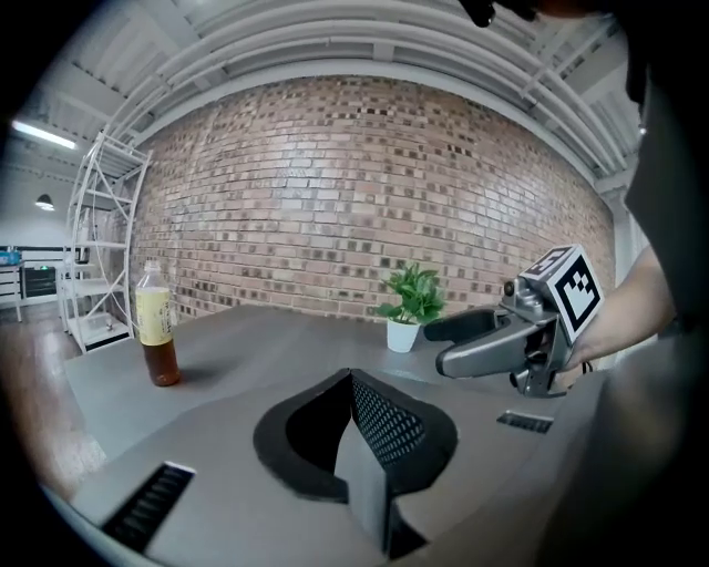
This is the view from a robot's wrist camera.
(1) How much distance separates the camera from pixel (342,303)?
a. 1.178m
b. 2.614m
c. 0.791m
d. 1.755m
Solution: c
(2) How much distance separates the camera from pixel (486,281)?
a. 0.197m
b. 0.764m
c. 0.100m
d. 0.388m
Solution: b
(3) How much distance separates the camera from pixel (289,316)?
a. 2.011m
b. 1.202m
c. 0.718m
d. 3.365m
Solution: c
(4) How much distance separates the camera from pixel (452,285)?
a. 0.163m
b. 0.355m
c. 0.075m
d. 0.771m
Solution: d
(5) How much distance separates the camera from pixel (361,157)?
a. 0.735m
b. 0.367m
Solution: a
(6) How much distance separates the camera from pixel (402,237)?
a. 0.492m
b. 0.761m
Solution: b
